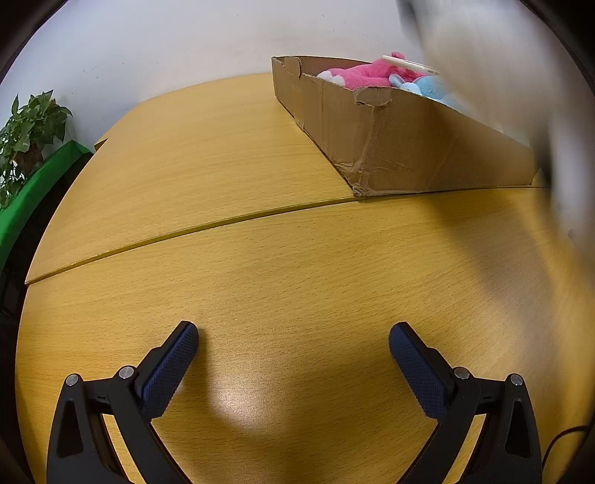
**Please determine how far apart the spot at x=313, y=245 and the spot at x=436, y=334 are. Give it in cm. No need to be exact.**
10 cm

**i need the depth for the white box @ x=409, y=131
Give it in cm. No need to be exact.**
There isn't a white box in this view.

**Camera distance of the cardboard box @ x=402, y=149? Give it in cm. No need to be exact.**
15 cm

